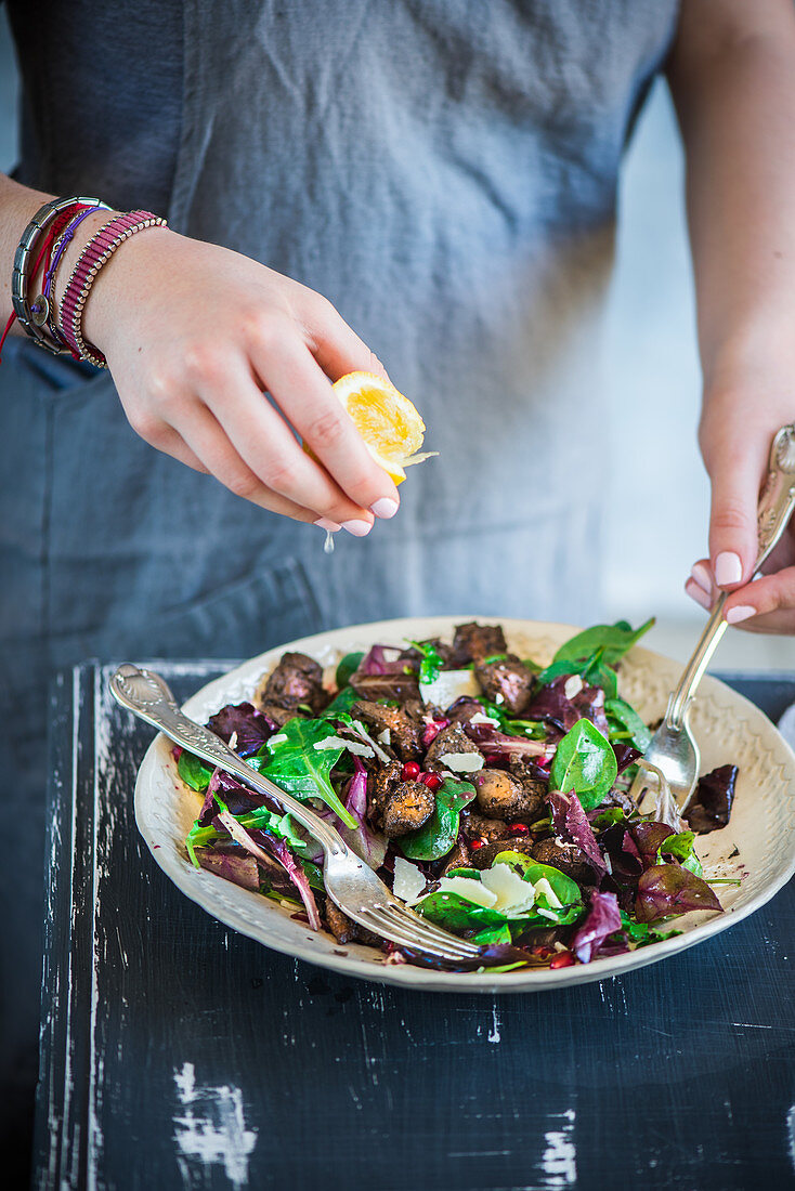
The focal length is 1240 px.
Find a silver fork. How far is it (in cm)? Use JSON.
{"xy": [335, 848], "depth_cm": 42.6}
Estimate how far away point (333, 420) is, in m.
0.416
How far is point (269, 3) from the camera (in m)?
0.609
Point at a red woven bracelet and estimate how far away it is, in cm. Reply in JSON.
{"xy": [88, 277], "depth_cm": 45.2}
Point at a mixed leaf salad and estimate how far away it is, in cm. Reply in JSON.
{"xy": [463, 798], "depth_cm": 44.4}
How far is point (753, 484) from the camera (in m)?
0.530
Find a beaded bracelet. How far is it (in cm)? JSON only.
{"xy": [27, 260], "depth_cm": 47.1}
